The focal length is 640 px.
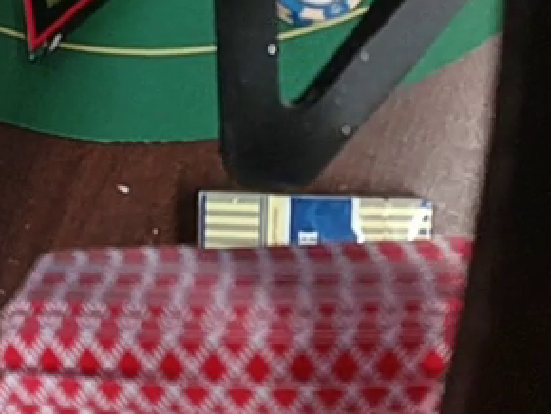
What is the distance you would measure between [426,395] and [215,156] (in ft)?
0.689

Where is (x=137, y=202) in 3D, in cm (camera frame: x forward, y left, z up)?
(25.8, 5.6, 0.2)

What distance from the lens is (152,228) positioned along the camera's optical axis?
0.260 meters

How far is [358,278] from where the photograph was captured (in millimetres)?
61

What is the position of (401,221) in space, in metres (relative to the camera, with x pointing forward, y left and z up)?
(0.246, -0.049, -0.006)

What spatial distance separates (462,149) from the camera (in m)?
0.264

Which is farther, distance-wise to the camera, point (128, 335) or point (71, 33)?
point (71, 33)

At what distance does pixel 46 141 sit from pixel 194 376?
221 mm

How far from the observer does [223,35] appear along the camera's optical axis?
10.1cm

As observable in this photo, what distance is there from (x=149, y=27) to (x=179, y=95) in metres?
0.031

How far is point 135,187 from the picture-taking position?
0.257m

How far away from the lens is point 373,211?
0.803ft

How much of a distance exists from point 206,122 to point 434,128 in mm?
95

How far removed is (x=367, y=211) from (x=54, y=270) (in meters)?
0.191

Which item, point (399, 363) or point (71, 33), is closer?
point (399, 363)

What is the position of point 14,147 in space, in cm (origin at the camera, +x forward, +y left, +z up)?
(25.2, 11.0, 2.4)

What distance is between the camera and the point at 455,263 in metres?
0.063

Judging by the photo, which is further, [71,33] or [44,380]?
[71,33]

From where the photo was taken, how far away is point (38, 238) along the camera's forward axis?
25.7 centimetres

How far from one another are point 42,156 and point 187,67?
71 millimetres

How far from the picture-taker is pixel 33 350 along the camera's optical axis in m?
0.055
